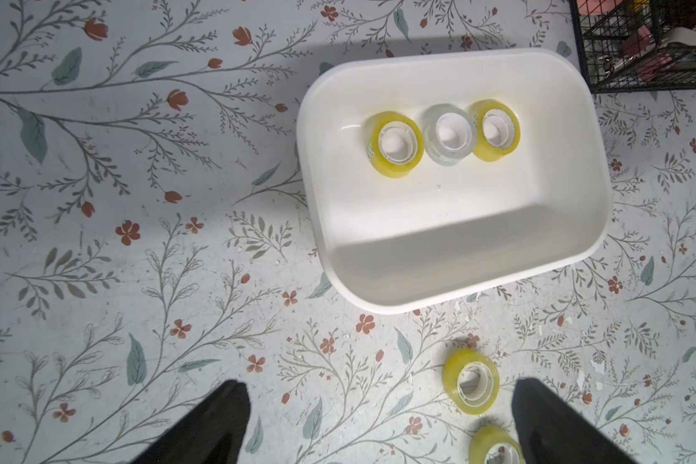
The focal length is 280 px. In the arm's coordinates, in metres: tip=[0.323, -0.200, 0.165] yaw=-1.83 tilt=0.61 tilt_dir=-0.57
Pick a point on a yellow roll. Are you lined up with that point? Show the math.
Yellow roll: pixel (395, 146)
Going straight down, the gripper lands at: (339, 316)
Gap right in the image ≈ 0.049 m
Gap up in the image ≈ 0.144 m
Image right, in the arm's axes = (cos(yaw), sin(yaw)) = (cos(-1.83), sin(-1.83)) = (-0.256, -0.967)
Image up, in the arm's axes = (-sin(yaw), cos(yaw)) = (0.967, -0.256)
Move = gap right × image right + gap up × image up = 0.049 × (-0.256, -0.967) + 0.144 × (0.967, -0.256) = (0.127, -0.084) m
Target = tip + move = (0.323, -0.200) + (0.127, -0.084) = (0.450, -0.284) m
Length of the move = √(0.127² + (-0.084)²) = 0.152 m
Lined up (within 0.02 m)? 0.152 ≥ 0.02, so no
